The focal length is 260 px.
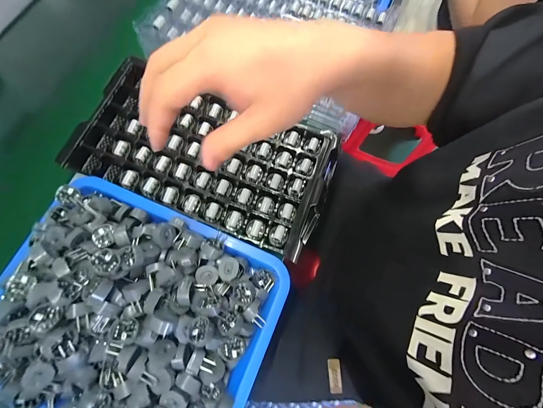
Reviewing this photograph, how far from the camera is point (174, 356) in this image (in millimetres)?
283

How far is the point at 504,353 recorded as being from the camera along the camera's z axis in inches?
6.71

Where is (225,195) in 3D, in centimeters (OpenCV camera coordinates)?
(-6.6, -1.2, 37.6)

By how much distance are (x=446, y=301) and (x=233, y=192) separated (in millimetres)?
276

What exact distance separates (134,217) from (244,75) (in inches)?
10.50

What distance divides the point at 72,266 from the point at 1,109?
1.15 metres

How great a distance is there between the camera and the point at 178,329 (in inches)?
11.57

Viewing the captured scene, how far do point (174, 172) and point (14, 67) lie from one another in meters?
1.18

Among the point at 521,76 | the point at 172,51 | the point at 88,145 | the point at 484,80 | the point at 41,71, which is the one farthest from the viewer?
the point at 41,71

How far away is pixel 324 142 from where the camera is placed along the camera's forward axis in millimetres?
396

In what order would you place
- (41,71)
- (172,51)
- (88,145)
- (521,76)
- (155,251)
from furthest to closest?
(41,71), (88,145), (155,251), (521,76), (172,51)

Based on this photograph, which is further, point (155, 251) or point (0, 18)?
point (0, 18)

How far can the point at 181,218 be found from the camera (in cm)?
34.4

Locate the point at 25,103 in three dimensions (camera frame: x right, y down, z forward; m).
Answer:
(-0.997, -0.406, 1.054)

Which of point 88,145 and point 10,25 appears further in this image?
point 10,25

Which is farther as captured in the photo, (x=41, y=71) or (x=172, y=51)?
(x=41, y=71)

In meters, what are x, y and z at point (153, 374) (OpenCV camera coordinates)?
(-0.126, 0.182, 0.278)

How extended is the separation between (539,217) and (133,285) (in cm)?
37.5

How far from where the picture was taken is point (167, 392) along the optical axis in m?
0.28

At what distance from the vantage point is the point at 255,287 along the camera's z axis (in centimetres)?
33.1

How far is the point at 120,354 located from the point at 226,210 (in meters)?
0.20

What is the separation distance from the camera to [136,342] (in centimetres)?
27.9

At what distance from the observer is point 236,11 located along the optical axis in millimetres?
439
